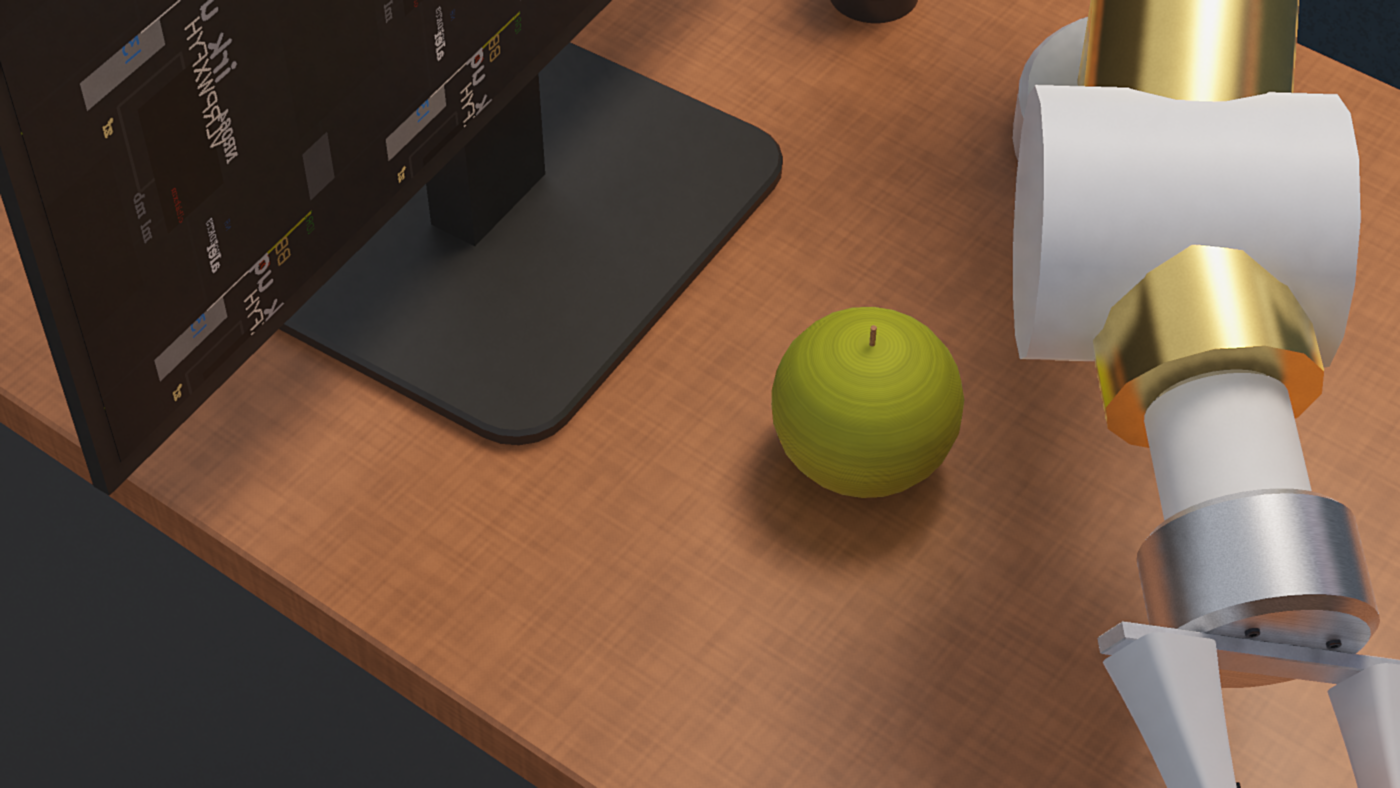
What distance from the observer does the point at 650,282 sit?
42.20 inches

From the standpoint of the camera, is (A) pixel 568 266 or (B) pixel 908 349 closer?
(B) pixel 908 349

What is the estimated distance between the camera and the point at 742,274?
3.571ft

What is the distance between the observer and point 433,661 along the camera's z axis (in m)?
0.955

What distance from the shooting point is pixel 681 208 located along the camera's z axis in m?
1.101

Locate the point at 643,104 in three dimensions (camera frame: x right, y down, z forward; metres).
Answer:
(-0.027, -0.138, 1.145)

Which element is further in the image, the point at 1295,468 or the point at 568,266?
the point at 568,266

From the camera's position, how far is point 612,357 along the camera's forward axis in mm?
1045

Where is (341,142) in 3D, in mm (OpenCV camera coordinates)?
(-139, -98, 930)

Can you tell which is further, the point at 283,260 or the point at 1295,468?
the point at 283,260

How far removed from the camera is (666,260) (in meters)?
1.080

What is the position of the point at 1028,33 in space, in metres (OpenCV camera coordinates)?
(0.164, -0.180, 1.192)

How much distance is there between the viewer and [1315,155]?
2.658 ft

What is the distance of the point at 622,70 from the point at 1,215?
30.0 centimetres

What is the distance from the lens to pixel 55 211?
0.795 m

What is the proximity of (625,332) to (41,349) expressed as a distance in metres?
0.259

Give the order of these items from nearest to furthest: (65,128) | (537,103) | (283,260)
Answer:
(65,128) < (283,260) < (537,103)

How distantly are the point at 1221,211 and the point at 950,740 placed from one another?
0.246 m

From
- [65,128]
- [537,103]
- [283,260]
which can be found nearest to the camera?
[65,128]

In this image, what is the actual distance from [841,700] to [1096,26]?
0.914ft

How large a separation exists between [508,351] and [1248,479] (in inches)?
14.83

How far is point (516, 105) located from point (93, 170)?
29.1cm

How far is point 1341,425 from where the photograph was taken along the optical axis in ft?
3.388
